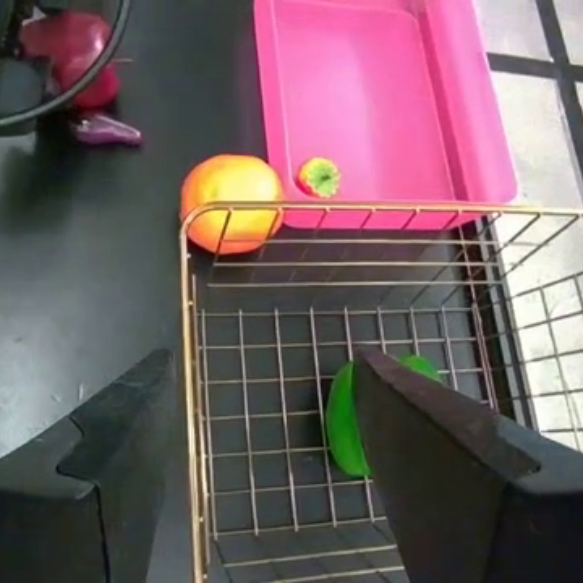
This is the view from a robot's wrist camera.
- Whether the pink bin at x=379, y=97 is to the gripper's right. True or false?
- True.
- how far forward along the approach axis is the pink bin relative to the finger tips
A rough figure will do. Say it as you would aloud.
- Forty-two centimetres.
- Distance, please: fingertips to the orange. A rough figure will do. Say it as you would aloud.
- Twenty-seven centimetres.
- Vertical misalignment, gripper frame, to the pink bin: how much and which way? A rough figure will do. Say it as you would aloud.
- Up five centimetres.
